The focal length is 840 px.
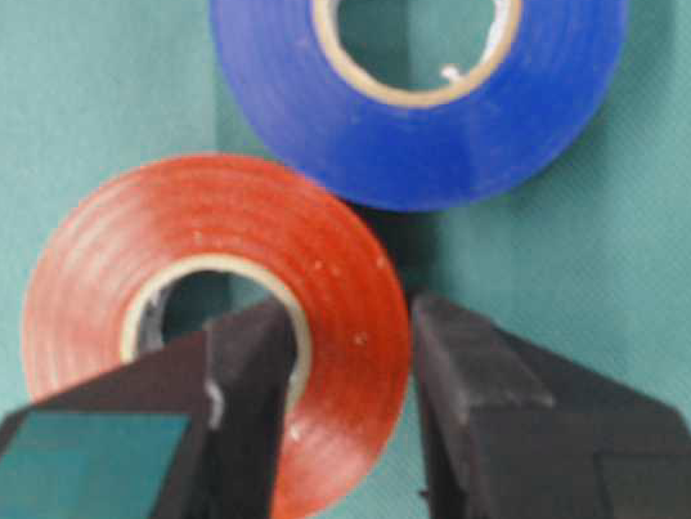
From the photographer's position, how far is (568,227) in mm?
170

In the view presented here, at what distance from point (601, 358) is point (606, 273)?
1.8cm

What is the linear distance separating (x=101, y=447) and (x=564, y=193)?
4.59 inches

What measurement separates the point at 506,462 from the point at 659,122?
0.109 meters

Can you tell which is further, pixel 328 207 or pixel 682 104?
pixel 682 104

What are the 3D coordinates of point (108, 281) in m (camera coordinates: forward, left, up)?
(0.147, 0.041, -0.004)

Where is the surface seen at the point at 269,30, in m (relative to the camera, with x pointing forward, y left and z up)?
(0.154, 0.014, 0.042)

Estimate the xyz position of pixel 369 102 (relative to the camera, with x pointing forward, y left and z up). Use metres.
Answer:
(0.155, -0.005, 0.029)

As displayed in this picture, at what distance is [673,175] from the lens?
0.167 m

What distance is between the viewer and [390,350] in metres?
0.146

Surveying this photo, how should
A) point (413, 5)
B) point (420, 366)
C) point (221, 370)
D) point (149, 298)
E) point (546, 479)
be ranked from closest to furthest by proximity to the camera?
1. point (546, 479)
2. point (221, 370)
3. point (420, 366)
4. point (149, 298)
5. point (413, 5)

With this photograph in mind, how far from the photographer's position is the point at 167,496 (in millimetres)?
78

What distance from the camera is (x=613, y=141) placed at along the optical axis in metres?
0.168

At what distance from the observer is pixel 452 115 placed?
0.505 ft

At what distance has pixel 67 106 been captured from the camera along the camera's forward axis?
177 mm

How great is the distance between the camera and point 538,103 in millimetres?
153

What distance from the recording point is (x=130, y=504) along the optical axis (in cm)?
7.7

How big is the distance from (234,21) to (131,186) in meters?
0.036

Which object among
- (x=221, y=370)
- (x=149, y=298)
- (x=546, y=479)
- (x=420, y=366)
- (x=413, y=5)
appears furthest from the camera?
(x=413, y=5)

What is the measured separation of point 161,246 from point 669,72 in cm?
10.4

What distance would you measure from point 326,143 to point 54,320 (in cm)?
5.8

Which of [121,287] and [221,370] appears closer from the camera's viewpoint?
[221,370]

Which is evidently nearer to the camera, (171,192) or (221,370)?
(221,370)
